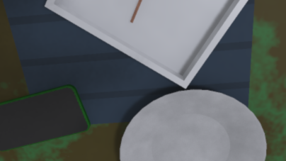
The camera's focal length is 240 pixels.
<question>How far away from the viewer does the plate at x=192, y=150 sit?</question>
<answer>33.1cm.</answer>
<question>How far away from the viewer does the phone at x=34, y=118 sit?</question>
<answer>32.1cm.</answer>
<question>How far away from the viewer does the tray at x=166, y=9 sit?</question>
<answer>27.2cm.</answer>
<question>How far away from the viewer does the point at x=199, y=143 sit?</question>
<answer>32.7cm.</answer>
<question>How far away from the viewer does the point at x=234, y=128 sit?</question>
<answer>31.1cm.</answer>
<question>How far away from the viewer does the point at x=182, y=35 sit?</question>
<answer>28.0cm.</answer>
